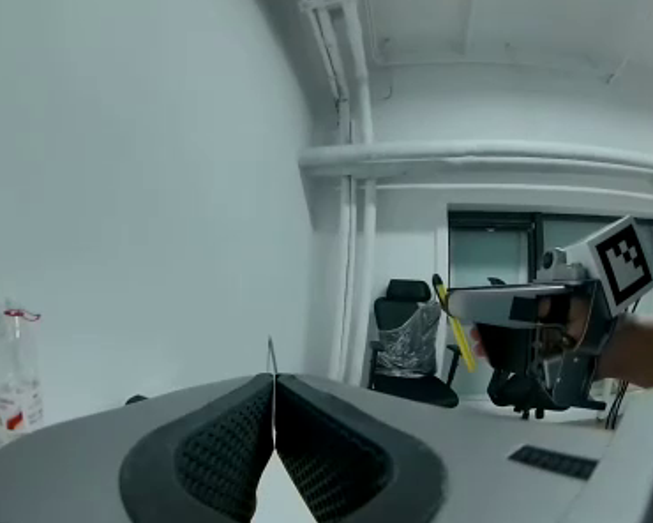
Q: I'd like the distance from the camera to point [210, 278].
[1] 1.62 meters [2] 0.98 meters
A: [2]
Q: does point [97, 34] sit closer to the lens than point [479, 149] does
[1] No [2] Yes
A: [2]
Q: Does point [115, 202] or point [329, 101] sit farther from the camera?
[1] point [115, 202] [2] point [329, 101]
A: [2]
